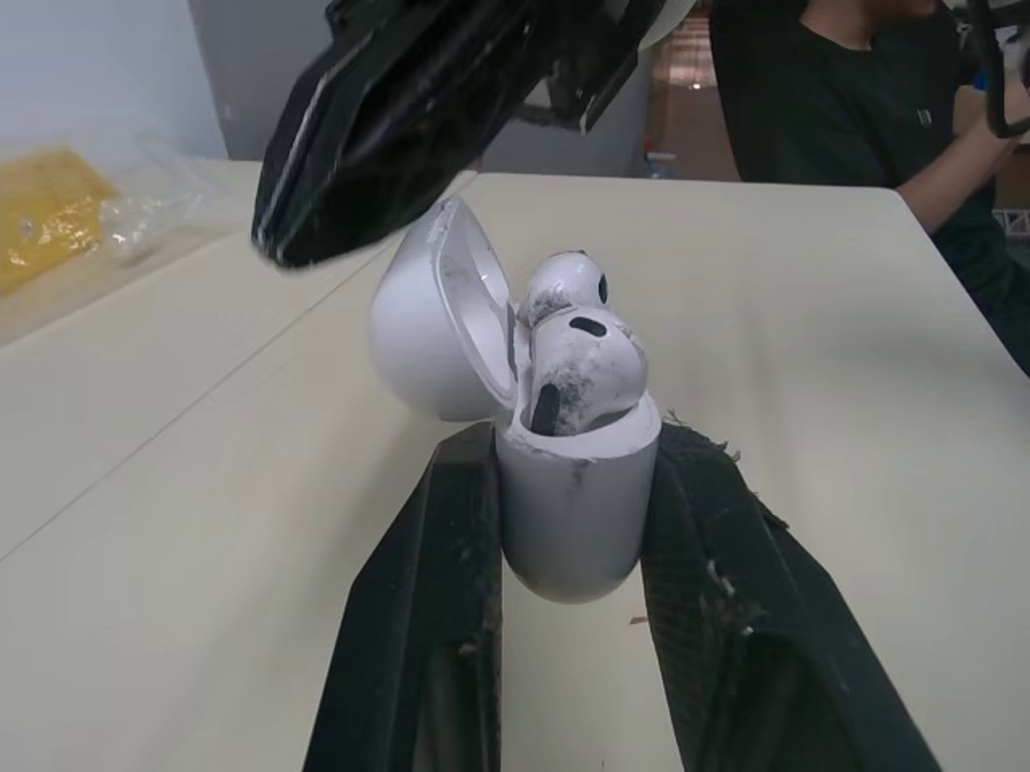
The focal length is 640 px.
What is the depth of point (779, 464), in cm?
25.5
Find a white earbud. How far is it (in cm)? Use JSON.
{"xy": [588, 357], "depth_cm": 7.6}
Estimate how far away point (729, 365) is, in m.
0.318
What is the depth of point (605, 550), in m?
0.078
